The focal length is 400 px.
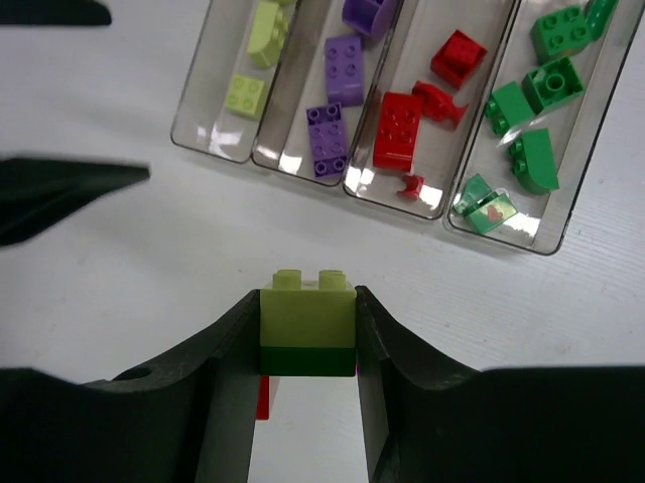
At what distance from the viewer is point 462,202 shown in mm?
327

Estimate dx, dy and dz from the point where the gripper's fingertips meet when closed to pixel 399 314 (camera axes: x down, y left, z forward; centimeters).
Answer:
(4.3, -7.1, 20.2)

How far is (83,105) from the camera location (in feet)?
1.413

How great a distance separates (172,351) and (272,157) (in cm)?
31.0

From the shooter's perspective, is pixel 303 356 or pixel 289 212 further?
pixel 289 212

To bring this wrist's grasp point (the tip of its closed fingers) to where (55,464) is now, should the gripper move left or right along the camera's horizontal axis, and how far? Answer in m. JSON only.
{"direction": "left", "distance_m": 0.020}

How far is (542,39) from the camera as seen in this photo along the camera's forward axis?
0.310 m

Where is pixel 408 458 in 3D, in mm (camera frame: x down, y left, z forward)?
(34, -13, 63)

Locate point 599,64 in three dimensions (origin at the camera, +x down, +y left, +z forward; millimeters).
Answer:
(-145, -222, 318)

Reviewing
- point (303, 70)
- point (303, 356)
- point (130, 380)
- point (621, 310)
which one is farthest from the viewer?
point (303, 70)

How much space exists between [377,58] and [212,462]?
0.357m

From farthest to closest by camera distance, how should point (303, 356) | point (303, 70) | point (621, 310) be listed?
1. point (303, 70)
2. point (621, 310)
3. point (303, 356)

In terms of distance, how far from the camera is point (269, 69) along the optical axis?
1.253 ft

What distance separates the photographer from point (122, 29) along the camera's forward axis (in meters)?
0.421

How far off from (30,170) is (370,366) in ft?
0.531

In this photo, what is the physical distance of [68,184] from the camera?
7.09 inches

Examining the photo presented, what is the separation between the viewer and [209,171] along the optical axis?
39.5cm

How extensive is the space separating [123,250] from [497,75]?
0.395 metres

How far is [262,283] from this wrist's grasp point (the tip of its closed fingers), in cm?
23.8

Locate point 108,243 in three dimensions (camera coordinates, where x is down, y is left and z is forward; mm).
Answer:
(-1, 230, 420)

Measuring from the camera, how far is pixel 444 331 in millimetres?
342

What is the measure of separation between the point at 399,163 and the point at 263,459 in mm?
301

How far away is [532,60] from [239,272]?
0.318m

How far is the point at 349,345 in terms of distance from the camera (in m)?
0.132

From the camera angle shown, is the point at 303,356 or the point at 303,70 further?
the point at 303,70

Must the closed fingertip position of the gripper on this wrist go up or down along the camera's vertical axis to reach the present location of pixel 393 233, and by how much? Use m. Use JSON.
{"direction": "up", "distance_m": 0.028}

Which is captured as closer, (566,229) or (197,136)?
(566,229)
